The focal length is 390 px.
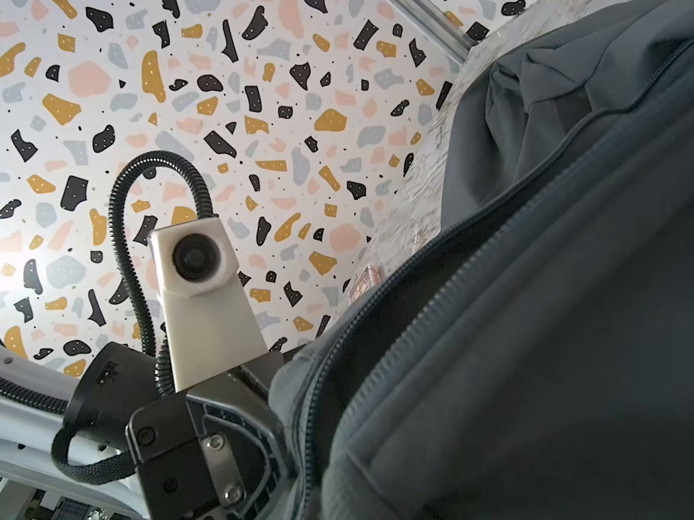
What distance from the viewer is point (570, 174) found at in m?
0.071

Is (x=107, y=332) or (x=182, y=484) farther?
(x=107, y=332)

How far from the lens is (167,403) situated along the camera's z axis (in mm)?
170

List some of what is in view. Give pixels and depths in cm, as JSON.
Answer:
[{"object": "zip teeth", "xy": [383, 288], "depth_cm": 9.9}]

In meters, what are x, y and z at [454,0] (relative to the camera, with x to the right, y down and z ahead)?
(0.185, -0.416, 0.697)

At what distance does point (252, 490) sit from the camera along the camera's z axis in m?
0.158

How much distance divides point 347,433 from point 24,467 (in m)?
0.400

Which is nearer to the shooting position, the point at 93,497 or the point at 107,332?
the point at 93,497

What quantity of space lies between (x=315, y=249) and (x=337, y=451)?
2.285 feet

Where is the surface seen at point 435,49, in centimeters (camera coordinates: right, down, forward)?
(17.0, -37.8, 77.6)

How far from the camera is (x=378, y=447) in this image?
7.1cm

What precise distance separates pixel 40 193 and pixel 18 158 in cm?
5.8

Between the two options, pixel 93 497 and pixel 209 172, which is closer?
pixel 93 497

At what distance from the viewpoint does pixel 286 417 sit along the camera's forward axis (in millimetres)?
114

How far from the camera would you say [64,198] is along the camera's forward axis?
666 millimetres

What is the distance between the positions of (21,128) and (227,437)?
728 millimetres

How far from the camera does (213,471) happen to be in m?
0.167

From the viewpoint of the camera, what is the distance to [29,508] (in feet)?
2.495
